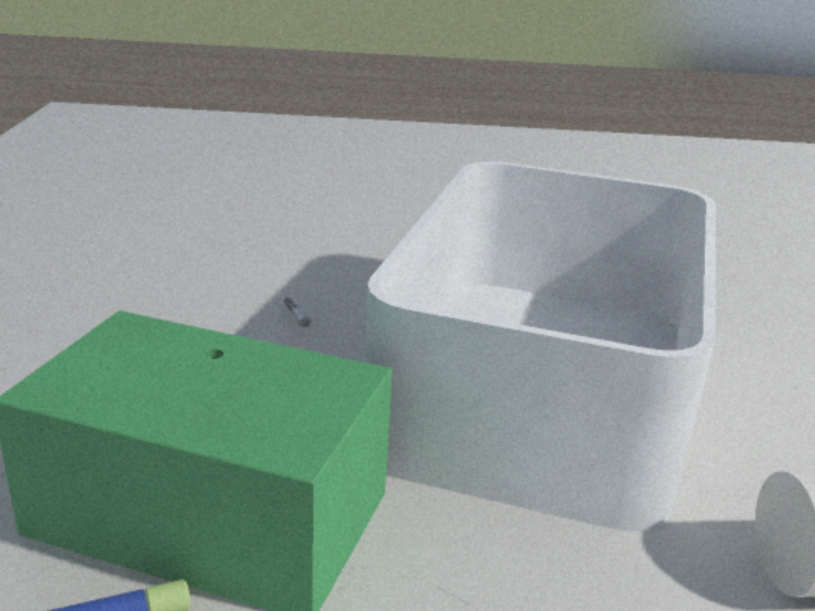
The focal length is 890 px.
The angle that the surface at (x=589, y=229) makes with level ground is 90 degrees.
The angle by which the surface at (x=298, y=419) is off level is 0 degrees.
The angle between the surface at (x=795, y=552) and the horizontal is 90 degrees.
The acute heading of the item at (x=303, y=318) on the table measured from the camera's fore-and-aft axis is 28 degrees.
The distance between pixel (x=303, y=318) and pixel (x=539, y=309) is 0.14 m.
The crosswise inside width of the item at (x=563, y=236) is 0.13 m.
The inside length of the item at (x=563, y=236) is 0.19 m.
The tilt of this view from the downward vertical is 64 degrees.
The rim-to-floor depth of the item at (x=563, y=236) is 0.08 m.
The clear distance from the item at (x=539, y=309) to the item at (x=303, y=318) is 0.06 m.
